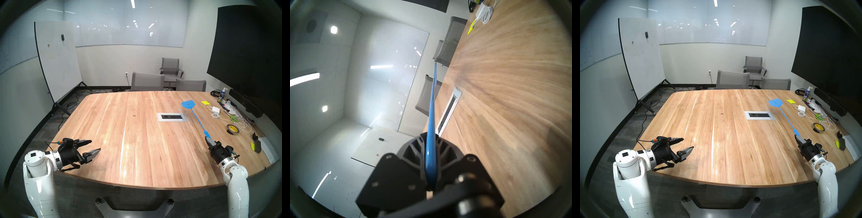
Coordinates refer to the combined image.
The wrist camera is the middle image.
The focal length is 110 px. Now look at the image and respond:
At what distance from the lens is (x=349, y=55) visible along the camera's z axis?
2.42m

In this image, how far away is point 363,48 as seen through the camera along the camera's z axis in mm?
2431

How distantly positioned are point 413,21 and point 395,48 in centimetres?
77.7

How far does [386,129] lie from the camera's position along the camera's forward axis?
9.672ft

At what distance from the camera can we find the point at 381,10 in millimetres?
1734

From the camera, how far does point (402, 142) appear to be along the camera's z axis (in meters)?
2.75

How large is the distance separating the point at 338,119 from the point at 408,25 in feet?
10.52

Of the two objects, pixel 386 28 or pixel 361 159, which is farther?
pixel 386 28

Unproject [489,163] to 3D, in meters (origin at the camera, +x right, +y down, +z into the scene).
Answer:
(0.092, 0.087, 0.150)

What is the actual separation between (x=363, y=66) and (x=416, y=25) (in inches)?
65.22

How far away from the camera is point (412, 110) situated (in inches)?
116.68

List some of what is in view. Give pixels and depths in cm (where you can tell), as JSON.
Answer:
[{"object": "swatter handle", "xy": [431, 137], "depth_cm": 10.3}, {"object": "table", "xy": [510, 106], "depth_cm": 14.8}, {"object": "panel", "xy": [449, 108]}]

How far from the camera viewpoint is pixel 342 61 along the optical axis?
227.3 cm

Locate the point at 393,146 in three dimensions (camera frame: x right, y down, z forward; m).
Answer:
(-0.874, 0.963, 2.501)

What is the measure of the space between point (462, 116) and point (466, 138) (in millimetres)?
84

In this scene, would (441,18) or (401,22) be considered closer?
(441,18)

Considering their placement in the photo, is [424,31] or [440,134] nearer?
[440,134]

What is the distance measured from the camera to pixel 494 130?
0.17m
